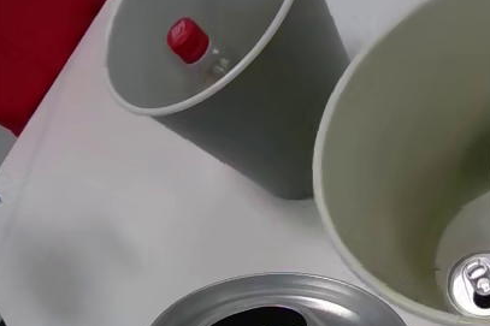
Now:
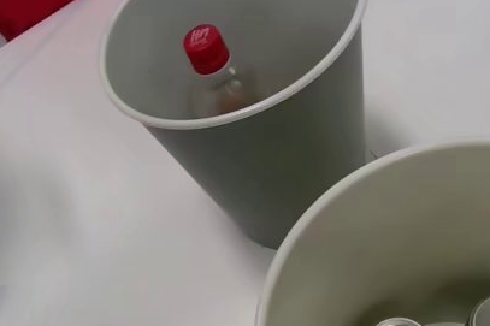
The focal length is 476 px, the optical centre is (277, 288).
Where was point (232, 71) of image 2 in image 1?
[216, 51]
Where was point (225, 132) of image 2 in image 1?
[230, 92]
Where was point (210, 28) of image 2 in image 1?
[184, 20]
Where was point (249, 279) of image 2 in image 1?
[296, 230]
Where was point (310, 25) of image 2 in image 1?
out of view
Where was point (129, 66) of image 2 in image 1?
[131, 81]
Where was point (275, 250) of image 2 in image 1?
[308, 197]
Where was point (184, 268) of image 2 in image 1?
[237, 245]
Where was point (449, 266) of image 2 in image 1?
[461, 129]
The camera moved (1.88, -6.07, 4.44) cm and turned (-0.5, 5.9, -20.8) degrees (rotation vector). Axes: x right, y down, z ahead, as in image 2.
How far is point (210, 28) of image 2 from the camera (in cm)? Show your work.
Same point in image 1: (184, 20)
Lens distortion: small
Without the rotation = (184, 20) rotated by (0.5, -5.9, 20.8) degrees = (238, -14)
Disparity in y = -14 - 28 = -42 px
Pixels from centre = -14 - 288 = -302 px
Depth = (focal length * move down - pixels from centre * move ahead) / disparity = (476 * (-6.07) - (-302) * 4.44) / (-42) = (-2889.32 - (-1340.88)) / (-42) = -1548.44 / (-42) = 36.9 cm
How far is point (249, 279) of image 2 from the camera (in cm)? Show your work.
Same point in image 1: (296, 230)
Lens distortion: small
Without the rotation = (296, 230) rotated by (0.5, -5.9, 20.8) degrees = (268, 228)
Disparity in y = 228 - 279 = -51 px
Pixels from centre = 228 - 288 = -60 px
Depth = (focal length * move down - pixels from centre * move ahead) / disparity = (476 * (-6.07) - (-60) * 4.44) / (-51) = (-2889.32 - (-266.4)) / (-51) = -2622.92 / (-51) = 51.4 cm
